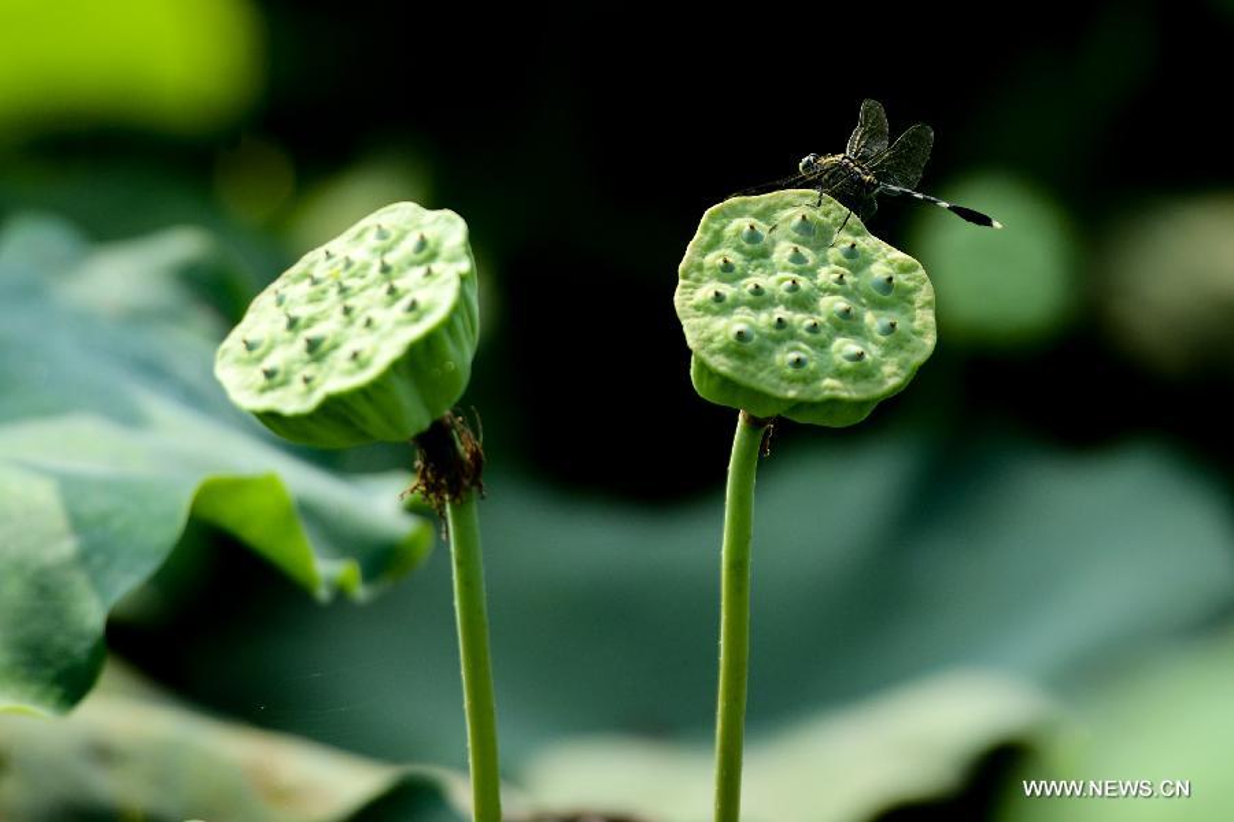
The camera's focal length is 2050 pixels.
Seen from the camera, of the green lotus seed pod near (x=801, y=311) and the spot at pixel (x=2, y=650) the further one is the spot at pixel (x=2, y=650).
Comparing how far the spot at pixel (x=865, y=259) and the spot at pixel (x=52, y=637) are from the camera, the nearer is the spot at pixel (x=865, y=259).
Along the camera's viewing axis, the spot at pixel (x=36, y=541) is 23 inches out.
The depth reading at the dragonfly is 20 inches.
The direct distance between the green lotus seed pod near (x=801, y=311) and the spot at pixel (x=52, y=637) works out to 9 inches.
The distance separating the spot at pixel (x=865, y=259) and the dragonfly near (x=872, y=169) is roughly 2 inches.
